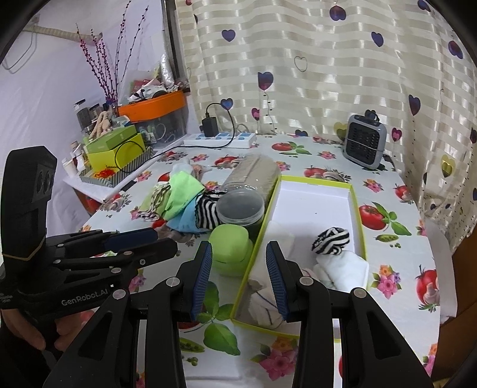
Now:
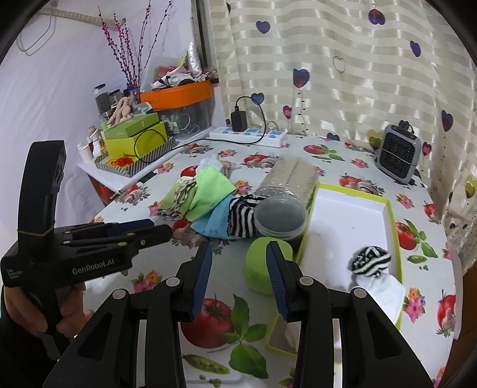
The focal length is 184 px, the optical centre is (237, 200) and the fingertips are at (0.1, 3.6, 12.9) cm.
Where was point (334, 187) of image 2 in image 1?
[297, 179]
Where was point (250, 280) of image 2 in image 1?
[217, 265]
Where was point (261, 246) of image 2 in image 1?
[226, 234]
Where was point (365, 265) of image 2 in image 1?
[321, 244]
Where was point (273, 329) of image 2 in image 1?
[238, 306]
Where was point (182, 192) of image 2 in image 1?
[158, 195]
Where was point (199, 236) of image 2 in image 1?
[174, 232]
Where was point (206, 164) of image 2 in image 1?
[178, 168]
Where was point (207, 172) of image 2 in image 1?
[179, 176]
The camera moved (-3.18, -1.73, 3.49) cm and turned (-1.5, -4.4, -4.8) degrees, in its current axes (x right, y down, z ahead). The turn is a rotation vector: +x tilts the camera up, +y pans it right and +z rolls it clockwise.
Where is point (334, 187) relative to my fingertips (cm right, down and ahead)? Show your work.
Same point in image 1: (297, 179)
Lens distortion: too large to triangulate
Depth by eye ≈ 30.5 cm
Right of the camera ≈ 18.0 cm
Down from the camera ≈ -2.3 cm
Offset = (right, down, depth) - fingertips = (18.0, -2.3, 30.5) - (0.1, 3.6, 12.9) = (17.9, -5.9, 17.6) cm
Would closing now pinch that exact spot? no
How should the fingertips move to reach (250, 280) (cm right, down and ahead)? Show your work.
Same point in image 1: (217, 265)
Lens distortion: too large to triangulate
Depth by eye ≈ 19.0 cm
Right of the camera ≈ 1.5 cm
Down from the camera ≈ 8.9 cm
Offset = (right, down, depth) - fingertips = (1.5, 8.9, 19.0) - (0.1, 3.6, 12.9) = (1.4, 5.3, 6.1) cm
Would closing now pinch that exact spot? no
